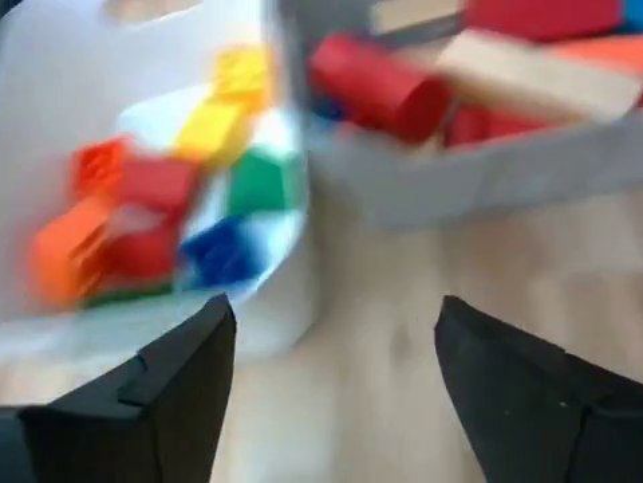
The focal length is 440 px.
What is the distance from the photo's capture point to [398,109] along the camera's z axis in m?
0.18

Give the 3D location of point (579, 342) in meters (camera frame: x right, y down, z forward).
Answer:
(0.101, 0.040, 0.175)

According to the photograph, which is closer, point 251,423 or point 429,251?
point 251,423

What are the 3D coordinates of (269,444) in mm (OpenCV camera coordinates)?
(-21, 82, 174)

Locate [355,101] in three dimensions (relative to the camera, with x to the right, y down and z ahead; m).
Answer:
(0.015, -0.062, 0.195)

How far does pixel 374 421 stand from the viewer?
172mm

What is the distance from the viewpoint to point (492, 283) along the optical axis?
19.2cm

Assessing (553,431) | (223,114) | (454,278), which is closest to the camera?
(553,431)

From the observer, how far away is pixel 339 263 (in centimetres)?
20.9

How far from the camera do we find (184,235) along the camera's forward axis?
8.45 inches

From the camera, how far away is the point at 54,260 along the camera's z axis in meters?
0.18

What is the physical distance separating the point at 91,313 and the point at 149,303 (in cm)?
2.8

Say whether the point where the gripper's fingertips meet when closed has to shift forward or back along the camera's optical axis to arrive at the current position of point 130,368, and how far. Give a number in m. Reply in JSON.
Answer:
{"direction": "back", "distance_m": 0.043}

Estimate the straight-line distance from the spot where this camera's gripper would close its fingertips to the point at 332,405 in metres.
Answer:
0.08

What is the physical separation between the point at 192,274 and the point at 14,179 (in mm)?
95

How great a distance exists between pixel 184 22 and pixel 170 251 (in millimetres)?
137

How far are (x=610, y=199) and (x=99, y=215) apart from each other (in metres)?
0.23

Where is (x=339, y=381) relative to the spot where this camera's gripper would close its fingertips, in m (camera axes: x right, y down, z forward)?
(0.004, 0.039, 0.072)

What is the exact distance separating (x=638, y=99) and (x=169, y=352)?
7.45 inches

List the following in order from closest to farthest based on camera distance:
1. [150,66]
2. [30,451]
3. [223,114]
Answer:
[30,451]
[223,114]
[150,66]

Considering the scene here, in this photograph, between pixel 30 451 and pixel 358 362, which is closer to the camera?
pixel 30 451

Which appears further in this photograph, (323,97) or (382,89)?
(323,97)

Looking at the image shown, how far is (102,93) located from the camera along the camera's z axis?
0.846 ft

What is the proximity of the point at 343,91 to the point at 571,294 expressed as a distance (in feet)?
0.43

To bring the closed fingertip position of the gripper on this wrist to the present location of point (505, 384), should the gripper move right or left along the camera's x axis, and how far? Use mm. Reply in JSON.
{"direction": "right", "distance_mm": 29}

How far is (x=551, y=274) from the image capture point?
19.0 centimetres

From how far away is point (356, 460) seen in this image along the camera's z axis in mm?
166
